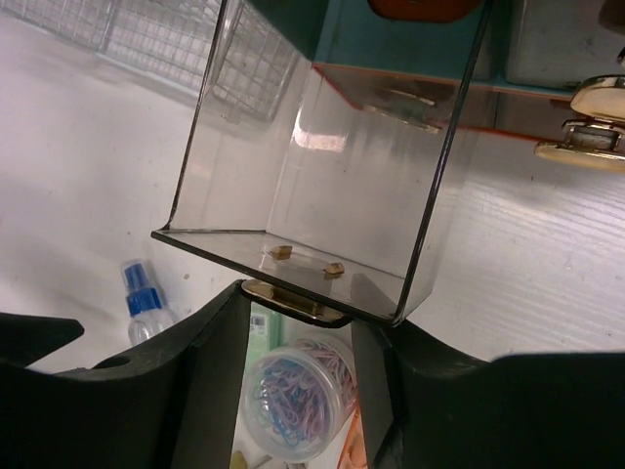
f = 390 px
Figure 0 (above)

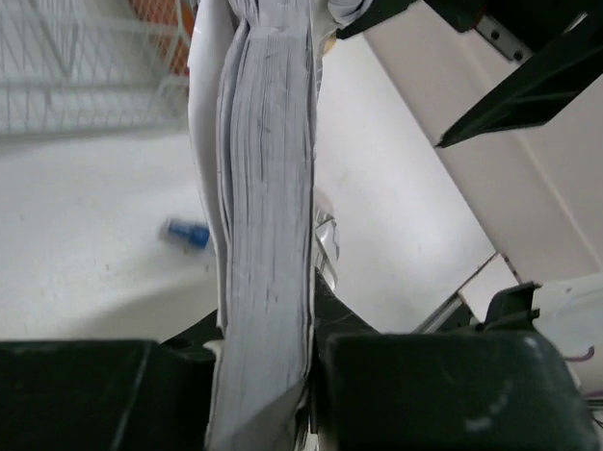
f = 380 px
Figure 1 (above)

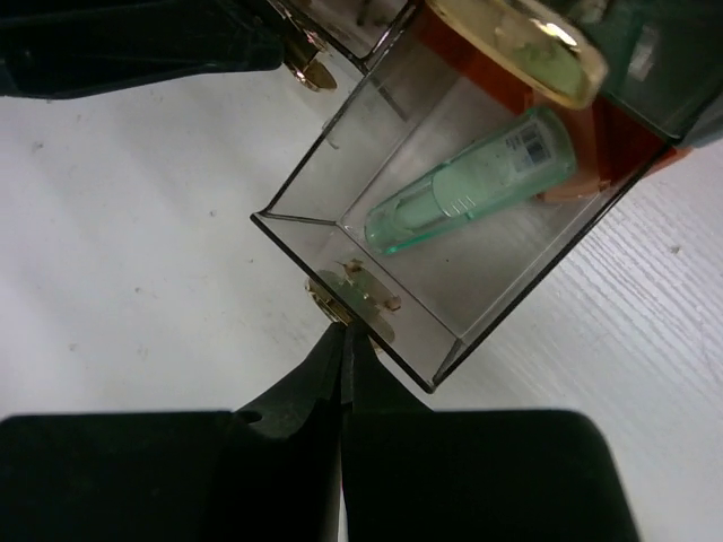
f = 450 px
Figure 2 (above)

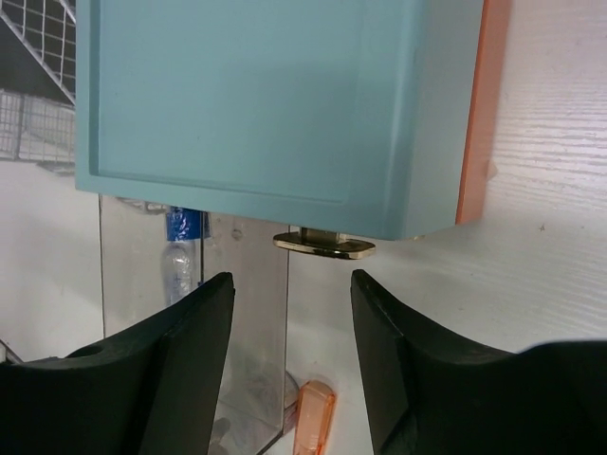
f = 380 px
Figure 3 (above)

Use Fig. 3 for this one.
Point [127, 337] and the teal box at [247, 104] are 77 millimetres apart.
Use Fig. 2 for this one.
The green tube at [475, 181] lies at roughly 154 millimetres from the camera.
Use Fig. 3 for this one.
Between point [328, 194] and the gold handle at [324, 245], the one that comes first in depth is point [328, 194].
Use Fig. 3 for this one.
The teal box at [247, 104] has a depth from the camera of 120 millimetres.
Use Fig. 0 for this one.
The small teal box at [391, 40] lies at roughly 154 millimetres from the camera.
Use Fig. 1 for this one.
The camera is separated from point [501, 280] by 676 millimetres.
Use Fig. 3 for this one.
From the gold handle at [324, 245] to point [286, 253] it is 164 millimetres.
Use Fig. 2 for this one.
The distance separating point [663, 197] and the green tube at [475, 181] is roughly 76 millimetres.
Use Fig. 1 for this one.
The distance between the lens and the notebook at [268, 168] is 75 millimetres.
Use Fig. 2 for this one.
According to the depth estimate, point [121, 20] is 120 millimetres from the camera.
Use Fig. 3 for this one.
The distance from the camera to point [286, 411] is 284 millimetres.
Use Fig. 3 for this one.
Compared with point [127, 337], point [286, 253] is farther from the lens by 217 millimetres.
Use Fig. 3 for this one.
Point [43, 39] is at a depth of 281 millimetres.
